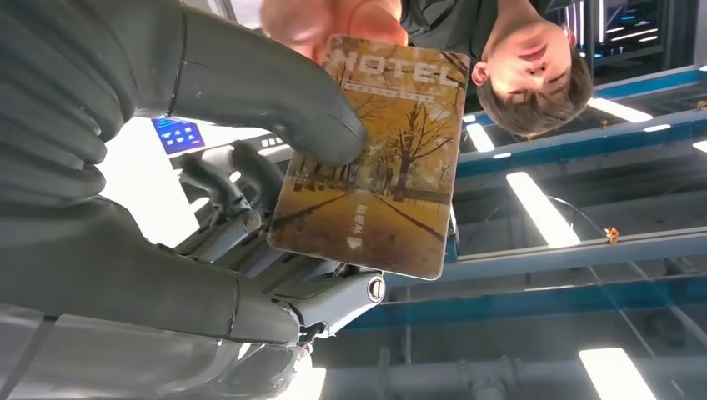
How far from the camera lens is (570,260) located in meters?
2.433

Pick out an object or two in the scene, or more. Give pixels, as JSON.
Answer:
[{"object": "room key", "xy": [375, 159]}]

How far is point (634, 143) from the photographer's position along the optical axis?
4028 millimetres

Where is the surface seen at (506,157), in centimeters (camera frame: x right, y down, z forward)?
(188.1, -57.2, 436.9)

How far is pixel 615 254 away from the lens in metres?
2.352

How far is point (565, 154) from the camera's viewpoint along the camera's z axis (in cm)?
421.6

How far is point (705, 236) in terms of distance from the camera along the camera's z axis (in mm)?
2186

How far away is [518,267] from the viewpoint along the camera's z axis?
2.521 m

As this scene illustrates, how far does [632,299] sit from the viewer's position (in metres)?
2.276

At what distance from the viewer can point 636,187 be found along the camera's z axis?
11.255 ft
